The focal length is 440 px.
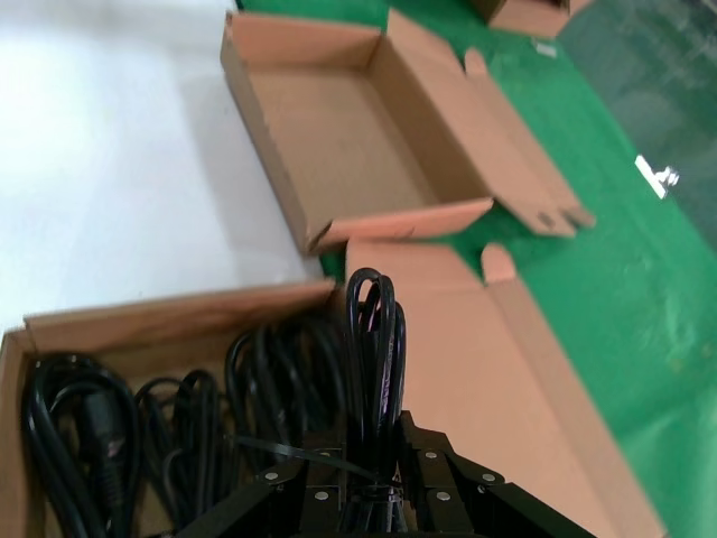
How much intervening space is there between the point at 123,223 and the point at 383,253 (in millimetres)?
198

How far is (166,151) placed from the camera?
14.59 inches

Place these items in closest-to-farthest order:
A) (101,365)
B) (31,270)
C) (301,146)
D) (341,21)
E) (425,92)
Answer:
(101,365) → (31,270) → (301,146) → (425,92) → (341,21)

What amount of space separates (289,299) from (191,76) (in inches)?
11.05

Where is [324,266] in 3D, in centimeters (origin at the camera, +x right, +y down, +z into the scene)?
(-3.0, -0.4, 36.4)

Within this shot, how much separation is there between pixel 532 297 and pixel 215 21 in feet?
1.498

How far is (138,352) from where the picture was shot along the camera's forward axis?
273mm

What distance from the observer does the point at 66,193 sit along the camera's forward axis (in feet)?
1.045

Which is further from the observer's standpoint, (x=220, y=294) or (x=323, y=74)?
(x=323, y=74)

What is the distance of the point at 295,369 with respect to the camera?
267 millimetres

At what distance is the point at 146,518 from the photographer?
0.231 m

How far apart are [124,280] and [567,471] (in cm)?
35.9

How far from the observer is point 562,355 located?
40.5 centimetres

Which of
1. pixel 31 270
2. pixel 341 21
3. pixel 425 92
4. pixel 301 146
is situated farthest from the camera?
pixel 341 21

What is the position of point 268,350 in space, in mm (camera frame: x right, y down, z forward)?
(-58, 49, 274)

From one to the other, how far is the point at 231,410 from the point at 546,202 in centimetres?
41.8

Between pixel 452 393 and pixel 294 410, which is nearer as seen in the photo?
pixel 294 410

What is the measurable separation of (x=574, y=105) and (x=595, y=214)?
0.241 metres

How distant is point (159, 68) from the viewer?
41.9 centimetres

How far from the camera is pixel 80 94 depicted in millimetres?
369

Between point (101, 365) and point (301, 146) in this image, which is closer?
point (101, 365)

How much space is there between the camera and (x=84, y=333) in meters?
0.236

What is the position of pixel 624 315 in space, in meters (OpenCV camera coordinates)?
(0.286, 0.048, 0.472)
